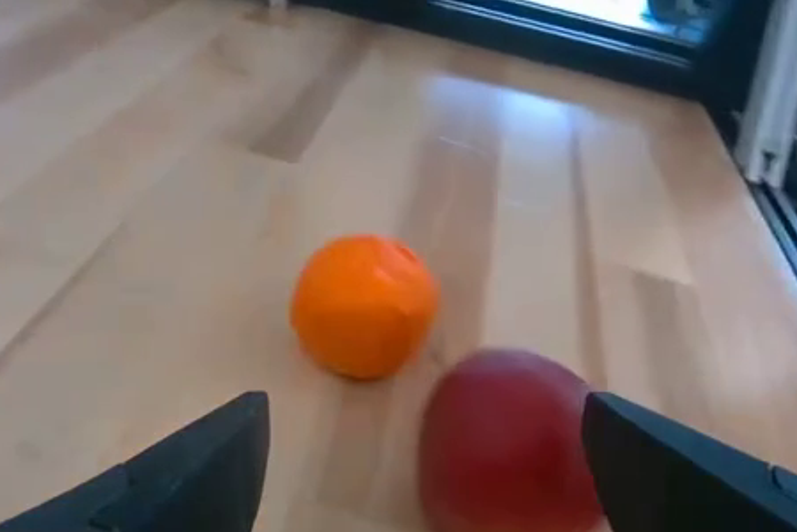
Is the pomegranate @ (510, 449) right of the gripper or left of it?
Right
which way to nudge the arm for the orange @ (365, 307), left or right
Left
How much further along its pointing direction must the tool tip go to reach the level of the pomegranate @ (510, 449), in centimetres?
0.6 centimetres
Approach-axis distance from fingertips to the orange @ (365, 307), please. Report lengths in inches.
2.1 inches
